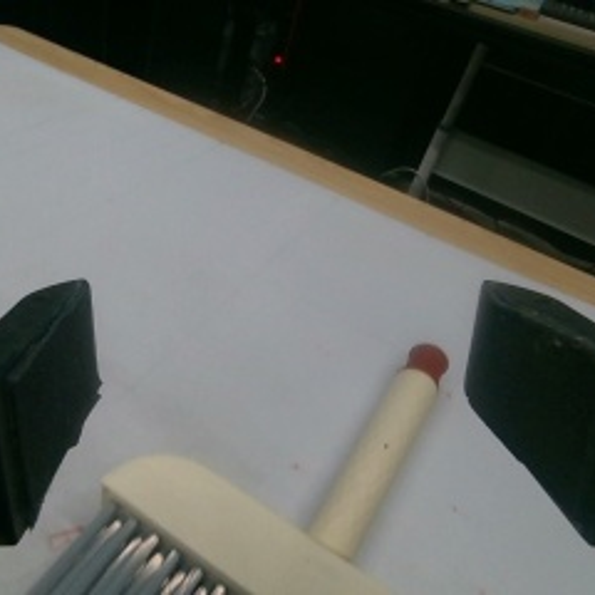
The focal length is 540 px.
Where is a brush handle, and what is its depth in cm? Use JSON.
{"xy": [348, 509], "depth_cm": 21.3}
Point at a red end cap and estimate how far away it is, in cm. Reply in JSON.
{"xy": [427, 360], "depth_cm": 28.0}
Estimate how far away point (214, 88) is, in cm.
180.7
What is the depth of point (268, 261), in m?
0.362
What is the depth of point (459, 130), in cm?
157.3
